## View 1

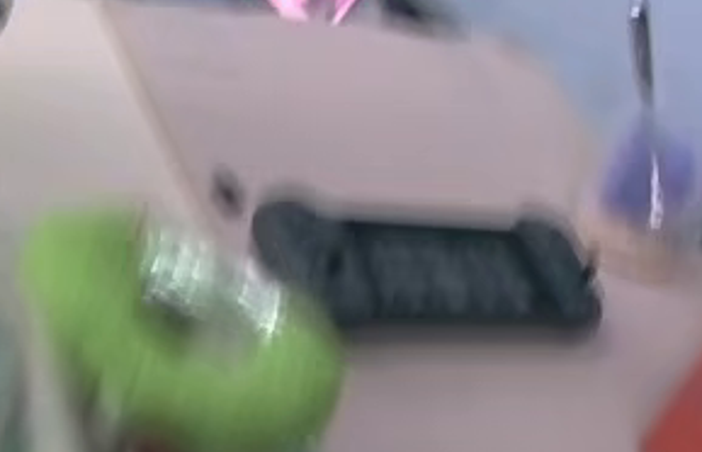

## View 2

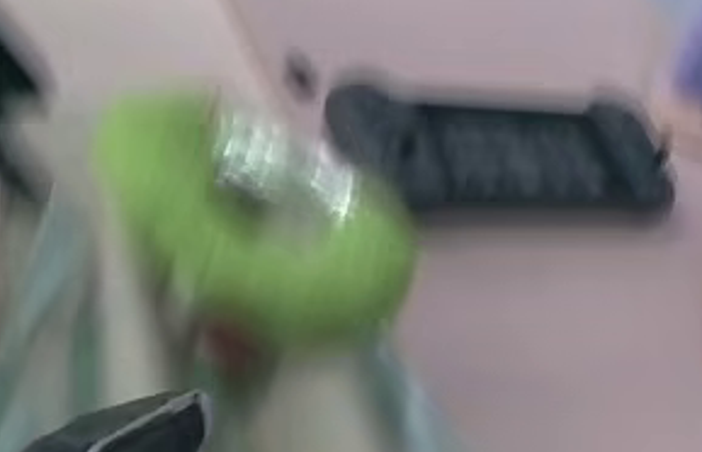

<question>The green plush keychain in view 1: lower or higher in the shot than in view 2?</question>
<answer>lower</answer>
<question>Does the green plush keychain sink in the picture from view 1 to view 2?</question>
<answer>no</answer>
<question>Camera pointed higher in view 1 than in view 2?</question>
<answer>yes</answer>
